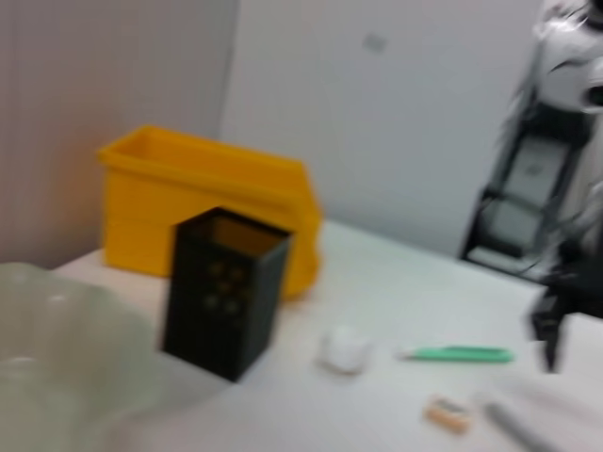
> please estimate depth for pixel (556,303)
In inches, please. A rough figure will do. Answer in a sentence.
From where the picture was taken, pixel (556,303) is about 18 in away.
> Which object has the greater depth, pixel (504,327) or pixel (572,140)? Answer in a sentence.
Comparing pixel (572,140) and pixel (504,327), the more distant object is pixel (572,140).
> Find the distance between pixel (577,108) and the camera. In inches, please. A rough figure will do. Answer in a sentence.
Pixel (577,108) has a depth from the camera of 84 in.
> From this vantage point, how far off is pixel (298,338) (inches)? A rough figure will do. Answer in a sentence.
The distance from the camera to pixel (298,338) is 21 in.
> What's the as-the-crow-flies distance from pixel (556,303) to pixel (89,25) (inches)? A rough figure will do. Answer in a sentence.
A straight line from pixel (556,303) to pixel (89,25) would be 19 in long.
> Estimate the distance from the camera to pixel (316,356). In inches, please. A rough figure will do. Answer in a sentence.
The image puts pixel (316,356) at a depth of 20 in.
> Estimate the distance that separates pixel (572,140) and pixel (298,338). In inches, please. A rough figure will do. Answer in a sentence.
Between pixel (572,140) and pixel (298,338), the distance is 80 in.
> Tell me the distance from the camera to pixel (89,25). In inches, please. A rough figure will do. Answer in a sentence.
Pixel (89,25) is at a depth of 21 in.
